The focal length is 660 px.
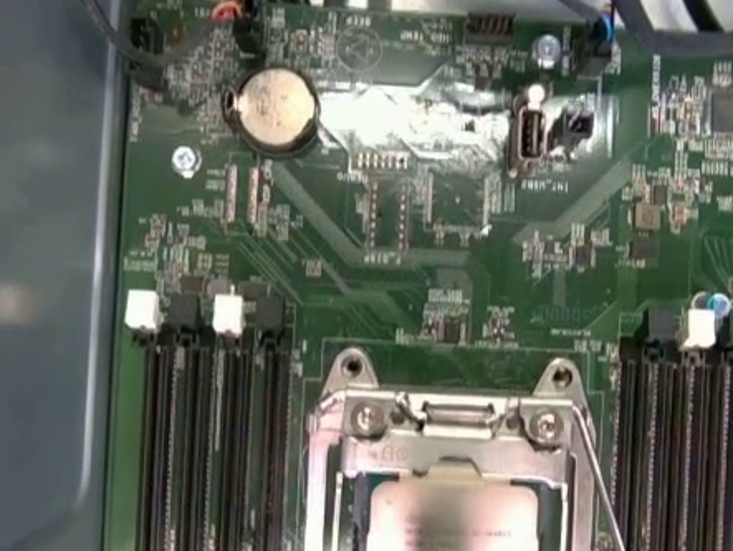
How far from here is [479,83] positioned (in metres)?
0.179

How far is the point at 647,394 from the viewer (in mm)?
167

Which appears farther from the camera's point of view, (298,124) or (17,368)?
(298,124)

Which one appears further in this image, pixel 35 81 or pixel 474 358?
pixel 474 358

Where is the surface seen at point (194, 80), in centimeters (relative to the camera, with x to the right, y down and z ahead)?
(-4.5, -5.2, 18.0)

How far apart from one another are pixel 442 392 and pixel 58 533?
98 millimetres

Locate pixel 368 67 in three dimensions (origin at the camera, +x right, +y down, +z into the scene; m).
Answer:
(0.001, -0.055, 0.180)

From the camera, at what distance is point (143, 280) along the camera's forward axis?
0.176 meters

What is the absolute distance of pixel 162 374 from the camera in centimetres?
17.0

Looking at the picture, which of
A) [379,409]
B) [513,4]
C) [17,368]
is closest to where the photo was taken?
[17,368]

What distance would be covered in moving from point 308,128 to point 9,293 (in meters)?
0.080

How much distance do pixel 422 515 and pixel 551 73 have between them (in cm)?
12.2

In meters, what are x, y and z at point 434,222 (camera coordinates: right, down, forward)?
(0.018, -0.014, 0.176)

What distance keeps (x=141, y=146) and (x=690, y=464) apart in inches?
6.60

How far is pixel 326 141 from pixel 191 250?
0.151 feet

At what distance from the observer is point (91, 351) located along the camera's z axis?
0.551 feet

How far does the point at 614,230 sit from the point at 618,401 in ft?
0.150

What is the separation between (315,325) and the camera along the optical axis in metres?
0.174

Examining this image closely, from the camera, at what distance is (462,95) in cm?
17.8

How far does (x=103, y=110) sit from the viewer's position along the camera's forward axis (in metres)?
0.173

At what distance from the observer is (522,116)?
16.5 centimetres

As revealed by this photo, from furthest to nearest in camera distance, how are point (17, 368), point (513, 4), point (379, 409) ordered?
point (513, 4) → point (379, 409) → point (17, 368)

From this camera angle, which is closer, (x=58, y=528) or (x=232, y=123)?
(x=58, y=528)
